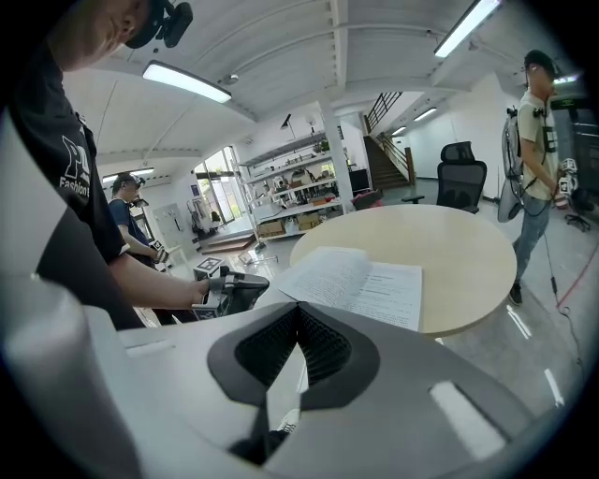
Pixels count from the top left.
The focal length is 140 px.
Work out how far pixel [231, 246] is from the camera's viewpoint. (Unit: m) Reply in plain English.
3.50 m or so.
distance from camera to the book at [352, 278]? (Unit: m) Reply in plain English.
Roughly 0.37 m from the viewpoint.
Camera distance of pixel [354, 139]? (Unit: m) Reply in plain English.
Roughly 4.19 m.
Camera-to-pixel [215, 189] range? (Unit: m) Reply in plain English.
It's 5.42 m away.
